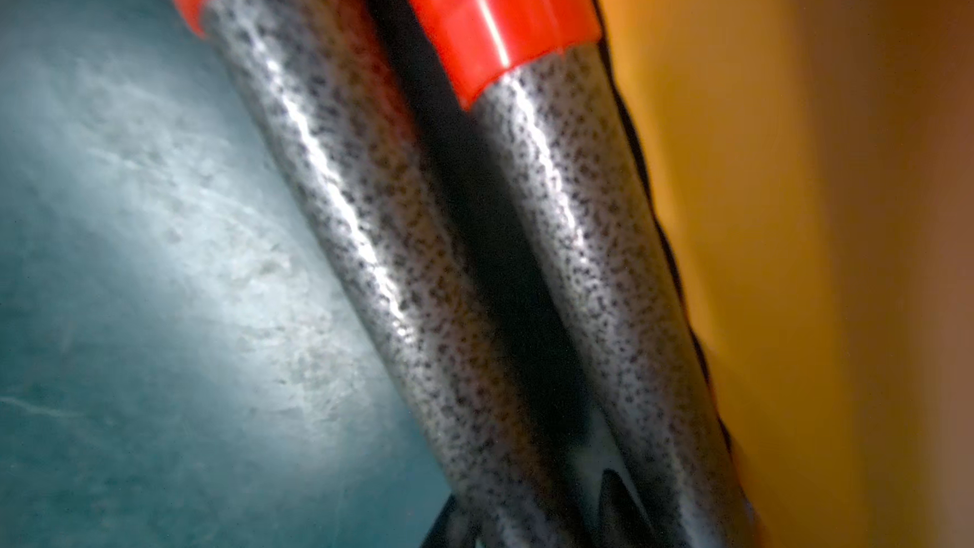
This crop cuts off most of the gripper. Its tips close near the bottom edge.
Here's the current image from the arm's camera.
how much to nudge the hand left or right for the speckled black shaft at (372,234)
Left 3.1 cm.
